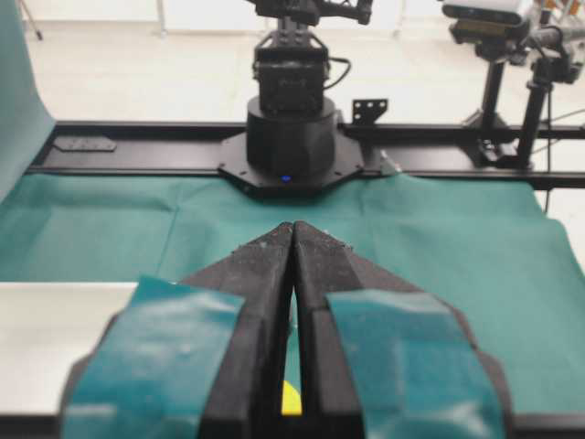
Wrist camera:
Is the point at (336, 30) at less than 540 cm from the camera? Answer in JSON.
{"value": true}
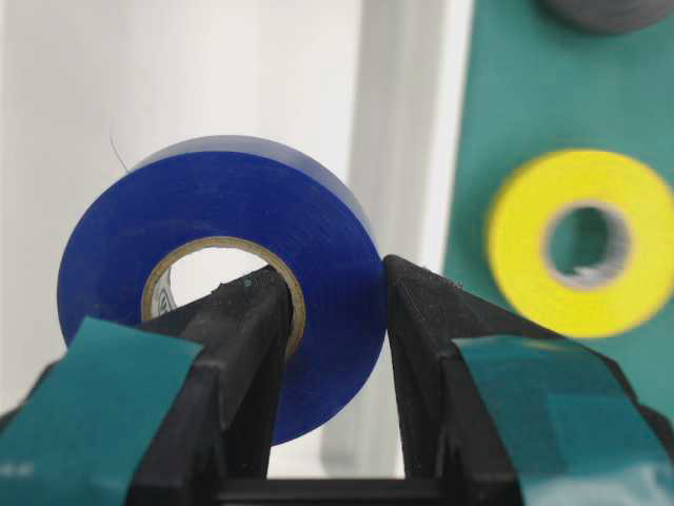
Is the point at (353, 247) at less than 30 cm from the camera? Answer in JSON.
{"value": true}
